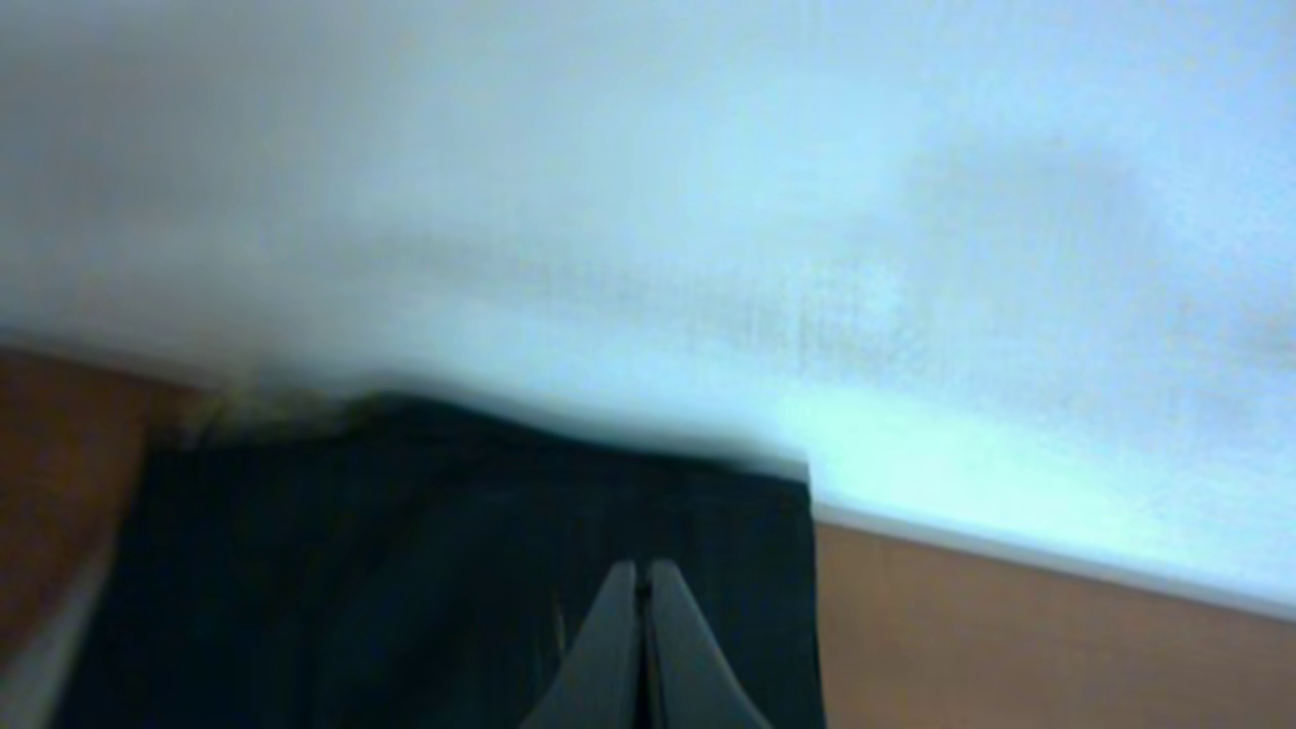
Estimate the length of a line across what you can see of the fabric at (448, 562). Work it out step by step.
Physical size ≈ 28.6 cm
Opposite edges: (116, 562), (813, 562)
Size in the image = 813 - 116 = 697 px
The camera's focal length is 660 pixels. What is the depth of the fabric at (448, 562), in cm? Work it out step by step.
Depth = focal length · physical size / size in the image = 660 · 28.6 / 697 = 27.1 cm
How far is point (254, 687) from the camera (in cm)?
23.9
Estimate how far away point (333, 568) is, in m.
0.27
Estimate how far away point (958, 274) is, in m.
0.20
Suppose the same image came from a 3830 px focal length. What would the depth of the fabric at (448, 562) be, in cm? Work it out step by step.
Depth = focal length · physical size / size in the image = 3830 · 28.6 / 697 = 157.2 cm
